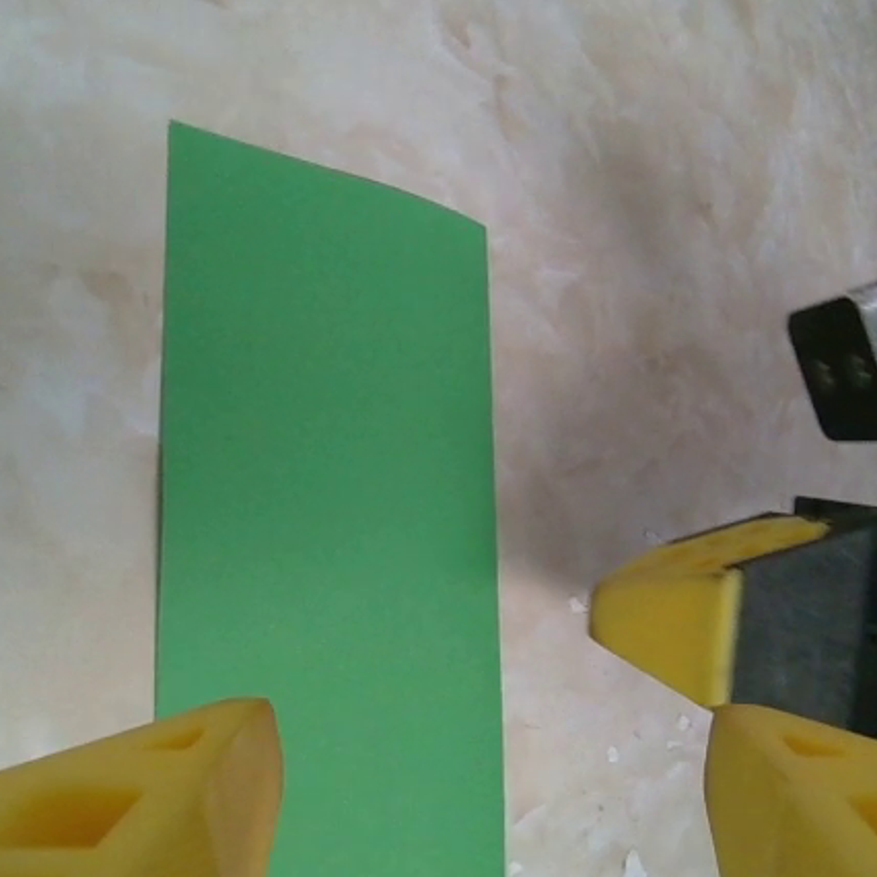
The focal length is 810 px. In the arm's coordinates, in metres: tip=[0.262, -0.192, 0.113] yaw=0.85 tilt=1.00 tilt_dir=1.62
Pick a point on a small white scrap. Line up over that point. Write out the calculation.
Small white scrap: pixel (635, 871)
Spot straight below the gripper: (113, 674)
Error right in the picture ≈ 0.186 m
Error up in the picture ≈ -0.080 m
Picture right, in the arm's axes = (cos(yaw), sin(yaw)) = (cos(0.85), sin(0.85)) = (0.660, 0.751)
Picture up, in the arm's axes = (-sin(yaw), cos(yaw)) = (-0.751, 0.660)
Move = error right * picture right + error up * picture up = 0.186 * (0.660, 0.751) + (-0.080) * (-0.751, 0.660) = (0.183, 0.087) m
Goal = tip + move = (0.262, -0.192) + (0.183, 0.087) = (0.445, -0.105) m
Distance to move = sqrt(0.183^2 + 0.087^2) = 0.203 m
Lined up to begin with (within 0.02 m)? 0.203 >= 0.02, so no
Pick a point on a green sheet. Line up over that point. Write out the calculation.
Green sheet: pixel (328, 585)
Spot straight below the gripper: (113, 674)
Error right in the picture ≈ 0.050 m
Error up in the picture ≈ 0.017 m
Picture right, in the arm's axes = (cos(yaw), sin(yaw)) = (cos(0.85), sin(0.85)) = (0.660, 0.751)
Picture up, in the arm's axes = (-sin(yaw), cos(yaw)) = (-0.751, 0.660)
Move = error right * picture right + error up * picture up = 0.050 * (0.660, 0.751) + 0.017 * (-0.751, 0.660) = (0.020, 0.049) m
Goal = tip + move = (0.262, -0.192) + (0.020, 0.049) = (0.282, -0.143) m
Distance to move = sqrt(0.020^2 + 0.049^2) = 0.053 m
Lined up to begin with (within 0.02 m)? 0.053 >= 0.02, so no
